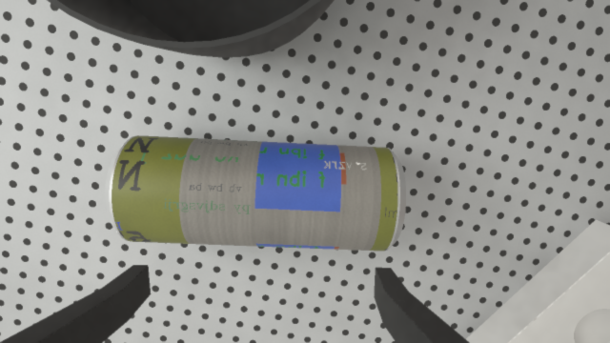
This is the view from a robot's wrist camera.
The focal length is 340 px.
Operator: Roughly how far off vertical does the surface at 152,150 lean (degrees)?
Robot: 32
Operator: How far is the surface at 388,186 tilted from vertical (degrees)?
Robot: 62
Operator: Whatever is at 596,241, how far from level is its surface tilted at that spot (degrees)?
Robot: 90
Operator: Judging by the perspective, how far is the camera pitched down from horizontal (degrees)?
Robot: 77
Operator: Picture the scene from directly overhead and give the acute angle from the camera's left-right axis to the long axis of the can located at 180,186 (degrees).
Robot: 3
